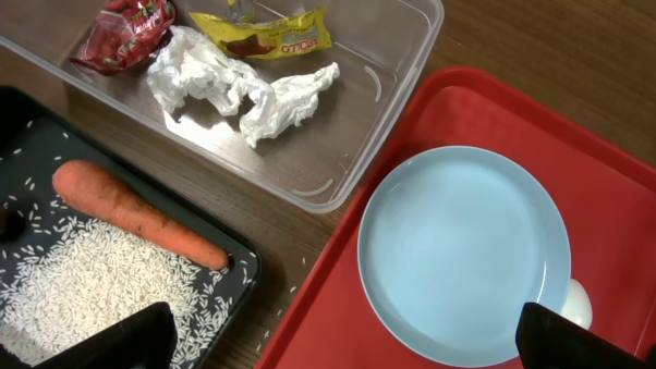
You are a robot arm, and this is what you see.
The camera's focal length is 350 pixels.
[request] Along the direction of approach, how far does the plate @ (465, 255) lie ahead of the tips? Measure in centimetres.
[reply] approximately 19.1 centimetres
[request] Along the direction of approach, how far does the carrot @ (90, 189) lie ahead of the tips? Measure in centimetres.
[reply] approximately 17.8 centimetres
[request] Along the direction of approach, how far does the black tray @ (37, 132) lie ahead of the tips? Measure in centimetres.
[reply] approximately 23.6 centimetres
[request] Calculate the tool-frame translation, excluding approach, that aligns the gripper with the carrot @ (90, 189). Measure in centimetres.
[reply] left: 20.2 centimetres, down: 4.3 centimetres
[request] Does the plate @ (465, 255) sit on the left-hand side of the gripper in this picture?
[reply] nope
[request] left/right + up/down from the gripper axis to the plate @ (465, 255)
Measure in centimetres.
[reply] right: 10.5 centimetres, down: 11.4 centimetres
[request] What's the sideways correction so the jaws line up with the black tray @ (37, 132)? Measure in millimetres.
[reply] left: 280 millimetres
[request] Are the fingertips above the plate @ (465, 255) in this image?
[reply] nope
